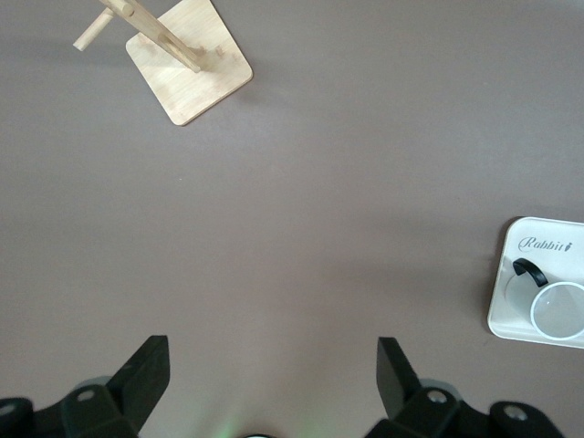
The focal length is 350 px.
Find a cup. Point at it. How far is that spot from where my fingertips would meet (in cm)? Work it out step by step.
Where the fingertips would meet: at (272, 356), depth ≈ 16.4 cm
Cup: at (556, 306), depth ≈ 56.7 cm
Forward = object depth - fingertip depth = 56.7 - 16.4 = 40.3 cm
Right of the fingertips ≈ 43.3 cm
Down from the fingertips ≈ 7.2 cm
Total distance = √(forward² + right² + down²) = √(40.3² + 43.3² + 7.2²) = 59.6 cm
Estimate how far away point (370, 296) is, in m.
0.638
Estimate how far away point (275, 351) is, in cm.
66.6
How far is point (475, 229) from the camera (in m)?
0.609
